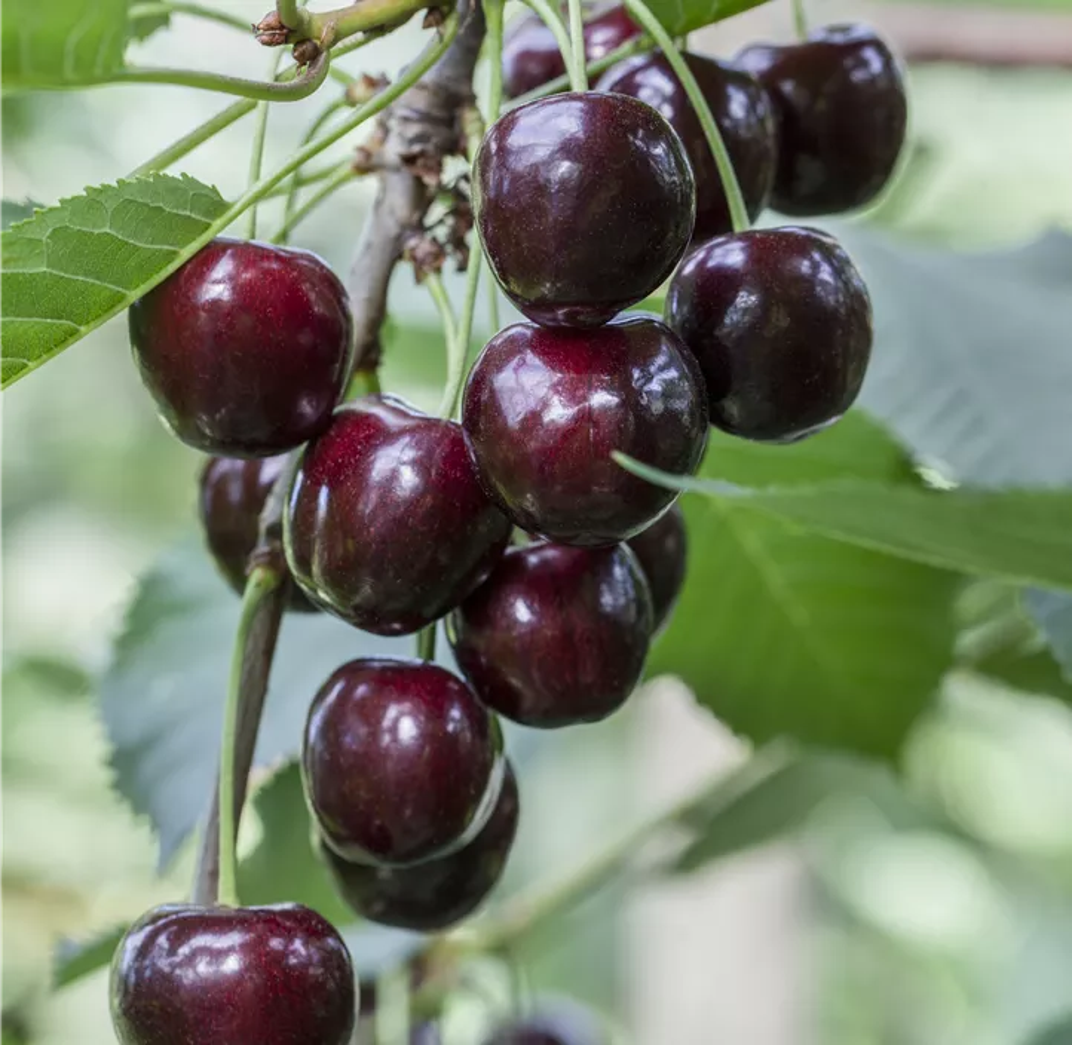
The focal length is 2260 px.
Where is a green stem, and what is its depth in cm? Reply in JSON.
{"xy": [229, 729], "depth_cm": 22.8}
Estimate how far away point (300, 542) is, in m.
0.231
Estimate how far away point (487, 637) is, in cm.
24.0
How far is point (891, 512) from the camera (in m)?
0.187
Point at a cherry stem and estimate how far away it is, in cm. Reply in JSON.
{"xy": [260, 146], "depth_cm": 24.1}
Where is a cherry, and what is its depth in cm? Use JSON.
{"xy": [582, 423], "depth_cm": 21.2}
